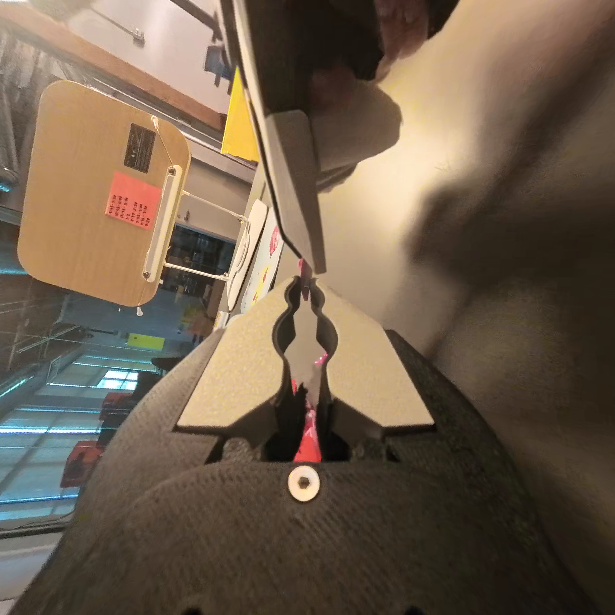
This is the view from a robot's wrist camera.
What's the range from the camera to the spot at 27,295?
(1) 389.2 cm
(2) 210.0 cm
(1) 389.2 cm
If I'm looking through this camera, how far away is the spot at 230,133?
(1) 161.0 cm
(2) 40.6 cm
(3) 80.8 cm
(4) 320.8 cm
(2) 40.6 cm
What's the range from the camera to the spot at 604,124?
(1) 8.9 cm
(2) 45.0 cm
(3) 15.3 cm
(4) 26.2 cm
(1) 8.9 cm
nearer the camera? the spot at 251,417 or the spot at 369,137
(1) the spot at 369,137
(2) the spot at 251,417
(2) the spot at 251,417
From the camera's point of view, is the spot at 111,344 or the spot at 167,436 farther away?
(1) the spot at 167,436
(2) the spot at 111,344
(2) the spot at 111,344
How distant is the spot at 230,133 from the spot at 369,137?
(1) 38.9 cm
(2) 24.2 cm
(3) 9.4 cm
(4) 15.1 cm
(1) 38.9 cm
